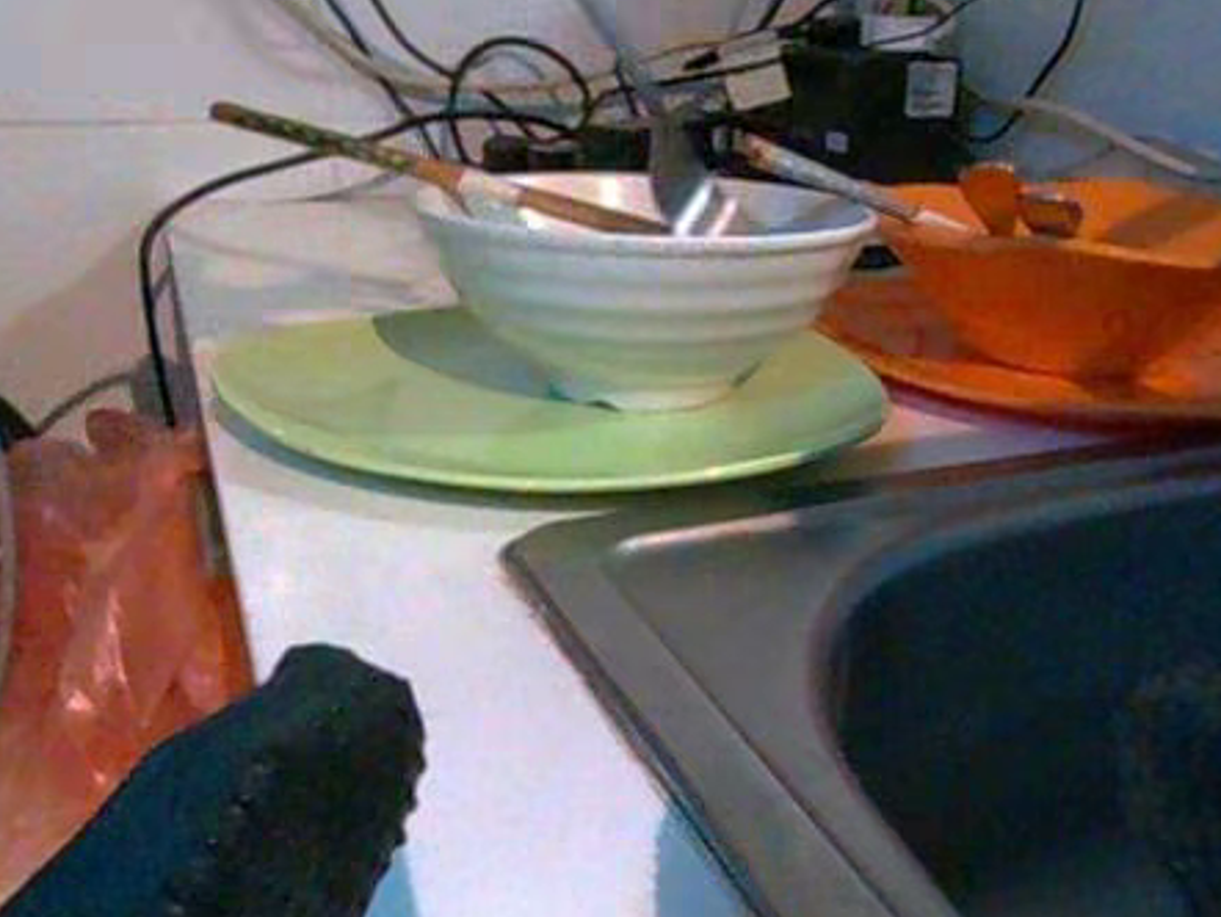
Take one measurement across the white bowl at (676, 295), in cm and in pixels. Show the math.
True span ≈ 12.0 cm
Endpoints: (465, 301), (829, 291)
Span in the image = sqrt((829 - 465)^2 + (301 - 291)^2) = 364 px
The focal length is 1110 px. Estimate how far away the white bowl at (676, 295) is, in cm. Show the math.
Distance from the camera = focal length * true span / span in the image = 1110 * 12.0 / 364 = 36.6 cm
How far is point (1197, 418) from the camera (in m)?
0.392
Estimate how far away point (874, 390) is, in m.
0.396
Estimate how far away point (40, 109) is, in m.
0.734
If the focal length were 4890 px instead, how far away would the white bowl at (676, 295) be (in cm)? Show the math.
Distance from the camera = focal length * true span / span in the image = 4890 * 12.0 / 364 = 161.2 cm
